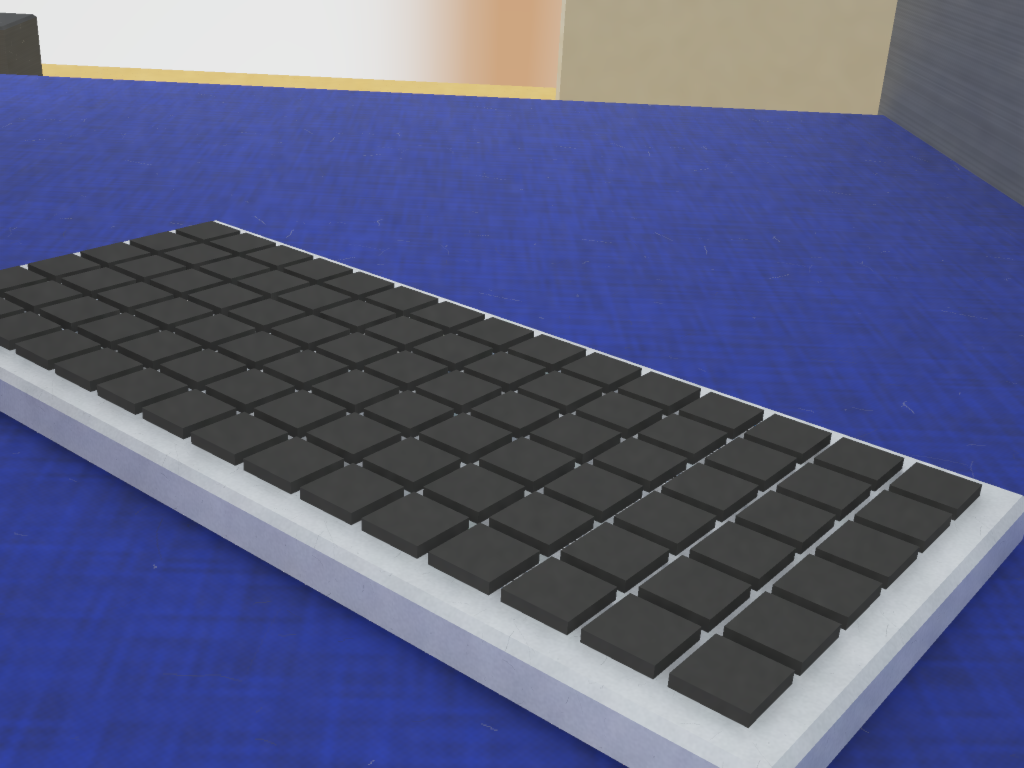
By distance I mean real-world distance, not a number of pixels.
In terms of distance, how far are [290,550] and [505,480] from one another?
5.0 cm

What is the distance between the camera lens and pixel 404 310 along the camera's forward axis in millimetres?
367

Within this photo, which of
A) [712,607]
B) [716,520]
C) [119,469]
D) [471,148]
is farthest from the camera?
[471,148]

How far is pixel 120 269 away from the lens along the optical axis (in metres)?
0.39

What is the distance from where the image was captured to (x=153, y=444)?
28.5cm

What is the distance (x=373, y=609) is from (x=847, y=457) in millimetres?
122

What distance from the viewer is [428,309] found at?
14.51 inches

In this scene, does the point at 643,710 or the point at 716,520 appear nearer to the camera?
the point at 643,710

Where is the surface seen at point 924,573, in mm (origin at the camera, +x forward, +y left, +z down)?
(251, -85, 39)

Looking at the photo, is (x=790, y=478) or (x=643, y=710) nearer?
(x=643, y=710)

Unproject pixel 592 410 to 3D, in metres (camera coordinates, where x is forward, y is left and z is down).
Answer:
(0.308, -0.020, 0.007)

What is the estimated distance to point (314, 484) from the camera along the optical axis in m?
0.27

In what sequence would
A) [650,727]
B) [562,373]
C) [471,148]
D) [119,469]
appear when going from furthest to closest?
[471,148] > [562,373] > [119,469] > [650,727]

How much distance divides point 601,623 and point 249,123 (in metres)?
0.51

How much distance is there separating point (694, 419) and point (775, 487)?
35 mm

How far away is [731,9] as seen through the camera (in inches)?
101.53

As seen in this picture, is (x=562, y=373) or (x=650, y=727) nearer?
(x=650, y=727)

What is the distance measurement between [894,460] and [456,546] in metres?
0.11

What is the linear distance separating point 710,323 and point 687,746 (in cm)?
23.6

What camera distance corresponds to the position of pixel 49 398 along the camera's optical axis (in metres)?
0.31

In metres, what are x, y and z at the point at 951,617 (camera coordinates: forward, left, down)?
(0.255, -0.093, 0.049)

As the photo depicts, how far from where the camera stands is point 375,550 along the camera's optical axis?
248 millimetres

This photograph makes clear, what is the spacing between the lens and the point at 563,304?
1.406 feet
